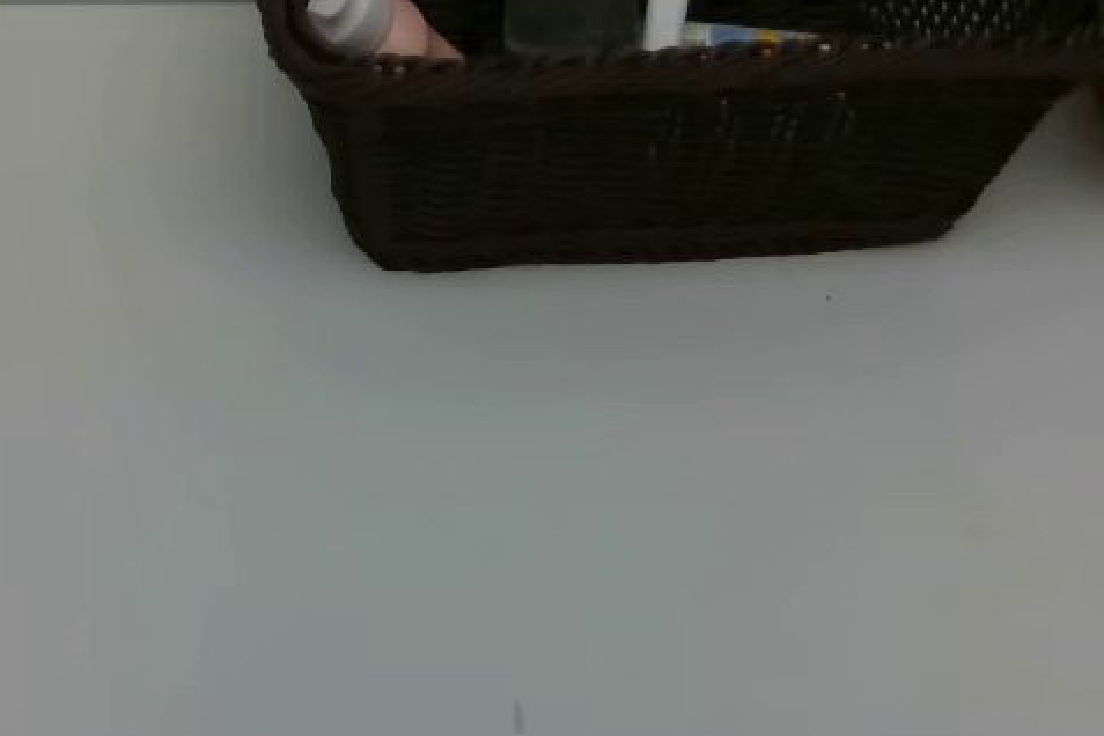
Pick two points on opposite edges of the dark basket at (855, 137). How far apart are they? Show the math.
Actual span ≈ 22.7 cm
Opposite edges: (318, 131), (1026, 131)
Span in pixels = 1026 - 318 = 708 px
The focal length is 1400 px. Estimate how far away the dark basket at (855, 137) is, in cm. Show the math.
Depth = focal length × actual span / span in pixels = 1400 × 22.7 / 708 = 44.9 cm
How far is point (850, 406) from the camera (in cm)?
49.9
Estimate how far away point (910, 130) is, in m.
0.45
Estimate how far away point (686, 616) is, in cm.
44.8
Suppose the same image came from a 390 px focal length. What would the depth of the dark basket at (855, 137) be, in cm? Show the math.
Depth = focal length × actual span / span in pixels = 390 × 22.7 / 708 = 12.5 cm
